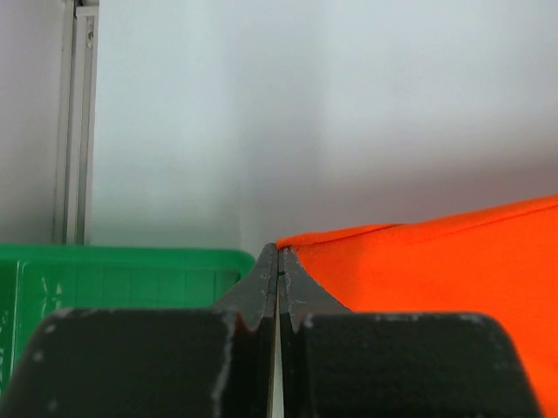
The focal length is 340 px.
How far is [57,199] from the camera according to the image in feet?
1.163

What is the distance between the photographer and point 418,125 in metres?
0.272

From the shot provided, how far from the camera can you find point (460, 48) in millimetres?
273

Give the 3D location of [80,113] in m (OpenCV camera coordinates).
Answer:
(-0.204, -0.100, 0.343)

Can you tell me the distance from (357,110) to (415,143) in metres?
0.054

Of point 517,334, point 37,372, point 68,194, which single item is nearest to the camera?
point 37,372

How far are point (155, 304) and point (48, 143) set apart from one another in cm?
20.9

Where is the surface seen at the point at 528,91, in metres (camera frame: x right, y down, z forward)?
(0.194, -0.094, 0.264)

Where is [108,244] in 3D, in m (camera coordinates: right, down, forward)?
(-0.154, 0.029, 0.300)

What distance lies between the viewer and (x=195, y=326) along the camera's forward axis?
0.111 feet

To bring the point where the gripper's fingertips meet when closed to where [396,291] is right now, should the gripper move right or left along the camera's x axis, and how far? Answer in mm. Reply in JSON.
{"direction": "right", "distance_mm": 83}

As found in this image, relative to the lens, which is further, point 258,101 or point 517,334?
point 258,101

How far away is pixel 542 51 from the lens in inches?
10.45

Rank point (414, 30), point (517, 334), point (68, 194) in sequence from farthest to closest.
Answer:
point (68, 194) → point (414, 30) → point (517, 334)

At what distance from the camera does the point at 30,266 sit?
305 mm

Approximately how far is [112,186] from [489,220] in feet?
1.010

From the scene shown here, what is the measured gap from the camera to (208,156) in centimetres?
29.3

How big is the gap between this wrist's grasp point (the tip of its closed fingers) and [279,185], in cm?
14.0

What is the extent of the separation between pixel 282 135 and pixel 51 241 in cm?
27.0

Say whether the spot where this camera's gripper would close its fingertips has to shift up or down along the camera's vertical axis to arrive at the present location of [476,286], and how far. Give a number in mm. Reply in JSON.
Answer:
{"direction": "down", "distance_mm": 35}

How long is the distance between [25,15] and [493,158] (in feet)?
1.434

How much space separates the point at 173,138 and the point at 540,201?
0.292 meters

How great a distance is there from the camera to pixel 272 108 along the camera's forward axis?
0.289 metres

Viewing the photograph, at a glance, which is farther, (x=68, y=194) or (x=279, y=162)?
(x=68, y=194)

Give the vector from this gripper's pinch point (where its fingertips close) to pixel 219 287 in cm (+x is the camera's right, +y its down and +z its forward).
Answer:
(-5.0, 4.6, 13.4)

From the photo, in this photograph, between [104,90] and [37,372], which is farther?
[104,90]

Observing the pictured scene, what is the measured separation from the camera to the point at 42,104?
0.341 metres
